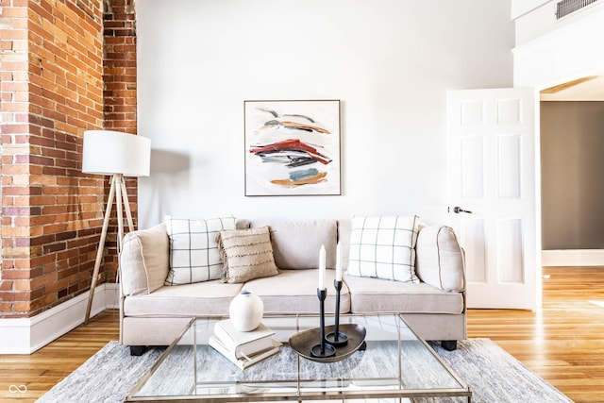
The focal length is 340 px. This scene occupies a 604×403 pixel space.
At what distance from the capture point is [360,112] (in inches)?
123

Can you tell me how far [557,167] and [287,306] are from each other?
4.74 metres

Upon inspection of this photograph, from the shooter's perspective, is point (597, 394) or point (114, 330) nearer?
point (597, 394)

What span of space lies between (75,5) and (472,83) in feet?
11.4

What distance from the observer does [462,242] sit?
301 centimetres

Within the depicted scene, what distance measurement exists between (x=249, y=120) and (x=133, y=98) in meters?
1.11

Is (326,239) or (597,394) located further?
(326,239)

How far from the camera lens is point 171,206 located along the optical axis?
312 cm

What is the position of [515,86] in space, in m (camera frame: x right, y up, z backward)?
(1.97, 1.06, -3.09)

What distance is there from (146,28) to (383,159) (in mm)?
2503

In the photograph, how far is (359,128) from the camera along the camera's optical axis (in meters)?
3.12

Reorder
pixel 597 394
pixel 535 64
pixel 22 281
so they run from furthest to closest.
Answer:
pixel 535 64
pixel 22 281
pixel 597 394

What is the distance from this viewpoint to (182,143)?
10.2ft

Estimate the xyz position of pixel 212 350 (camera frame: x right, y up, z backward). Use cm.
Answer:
(-39, -65, -146)

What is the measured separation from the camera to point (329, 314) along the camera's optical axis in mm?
1850

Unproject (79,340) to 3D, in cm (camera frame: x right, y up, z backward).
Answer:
(-160, -100, -241)

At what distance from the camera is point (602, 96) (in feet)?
15.3

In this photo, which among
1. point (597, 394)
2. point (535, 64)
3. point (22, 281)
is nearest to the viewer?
point (597, 394)

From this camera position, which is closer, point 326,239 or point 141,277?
point 141,277

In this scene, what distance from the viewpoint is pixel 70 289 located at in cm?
264

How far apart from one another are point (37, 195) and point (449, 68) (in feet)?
11.5

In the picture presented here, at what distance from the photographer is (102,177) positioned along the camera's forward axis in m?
3.07

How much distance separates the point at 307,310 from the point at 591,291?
3.29 metres
